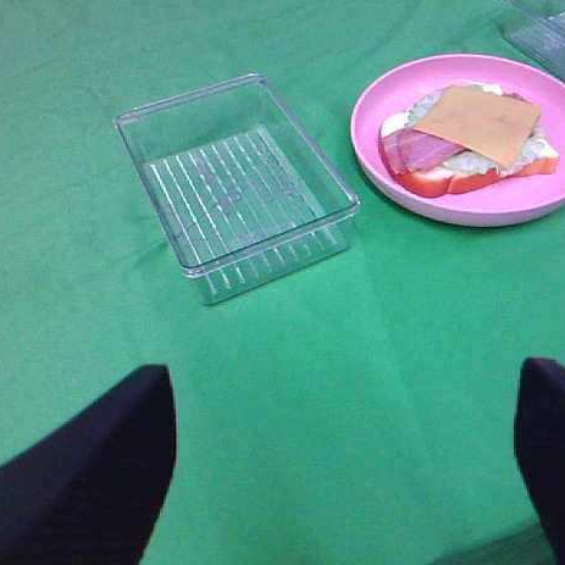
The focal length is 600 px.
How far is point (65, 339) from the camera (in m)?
0.418
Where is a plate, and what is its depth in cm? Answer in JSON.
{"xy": [518, 199], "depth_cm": 49.4}
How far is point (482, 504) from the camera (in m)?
0.343
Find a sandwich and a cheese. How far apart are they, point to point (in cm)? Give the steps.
Sandwich: pixel (469, 138), depth ≈ 50.0 cm
Cheese: pixel (493, 125), depth ≈ 51.0 cm
Difference in the image plane ≈ 2.6 cm
Depth difference = 51.0 - 50.0 = 1.0 cm
Distance = √(difference in the image plane² + depth difference²) = √(2.6² + 1.0²) = 2.8 cm
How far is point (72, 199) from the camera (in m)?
0.507
